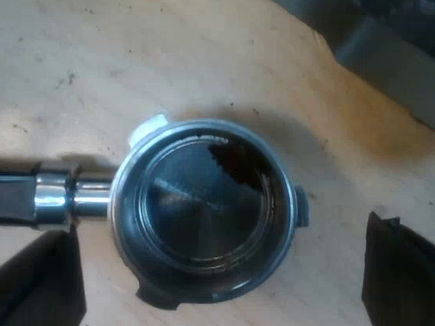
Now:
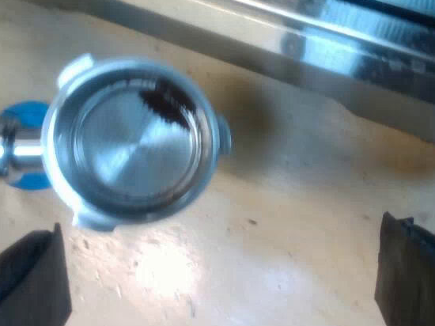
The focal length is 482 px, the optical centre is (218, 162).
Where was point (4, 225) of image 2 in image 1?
out of view
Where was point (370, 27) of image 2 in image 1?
out of view
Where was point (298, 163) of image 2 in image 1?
[246, 108]
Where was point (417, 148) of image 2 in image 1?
[400, 125]
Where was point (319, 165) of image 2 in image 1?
[271, 118]
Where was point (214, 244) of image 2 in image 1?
hidden
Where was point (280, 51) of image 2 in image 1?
out of view
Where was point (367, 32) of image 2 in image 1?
out of view
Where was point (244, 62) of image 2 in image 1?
out of view
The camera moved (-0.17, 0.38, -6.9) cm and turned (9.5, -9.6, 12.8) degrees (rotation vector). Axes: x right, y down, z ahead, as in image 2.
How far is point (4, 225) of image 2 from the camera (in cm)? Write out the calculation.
In image 1: out of view, so can't triangulate
Depth ≈ 29.1 cm
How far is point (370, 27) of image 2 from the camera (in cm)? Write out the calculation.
In image 1: out of view, so can't triangulate
Depth ≈ 18.9 cm
